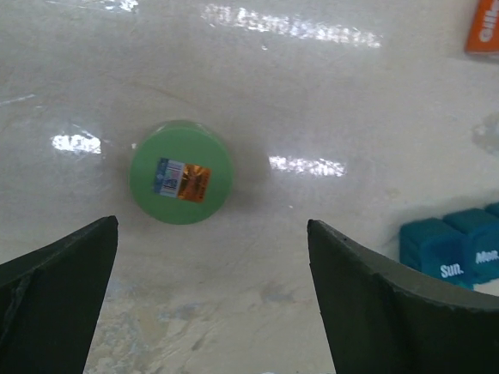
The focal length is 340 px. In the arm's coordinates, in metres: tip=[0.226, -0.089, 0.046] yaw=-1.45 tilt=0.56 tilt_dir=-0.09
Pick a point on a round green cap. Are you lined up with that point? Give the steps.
Round green cap: at (181, 172)
Where the gripper would land: (207, 208)
Gap right in the picture ≈ -0.013 m
Gap up in the picture ≈ 0.020 m
Picture right, in the arm's axes = (cos(yaw), sin(yaw)) = (cos(-1.45), sin(-1.45)) = (0.121, -0.993)
Picture up, in the arm's axes = (-sin(yaw), cos(yaw)) = (0.993, 0.121)
Move = gap right · picture right + gap up · picture up = -0.013 · (0.121, -0.993) + 0.020 · (0.993, 0.121) = (0.018, 0.015) m
New position = tip + move = (0.226, -0.089) + (0.018, 0.015) = (0.244, -0.074) m
Distance to move = √(0.018² + 0.015²) = 0.023 m
Lined up (within 0.02 m)? 0.023 ≥ 0.02, so no
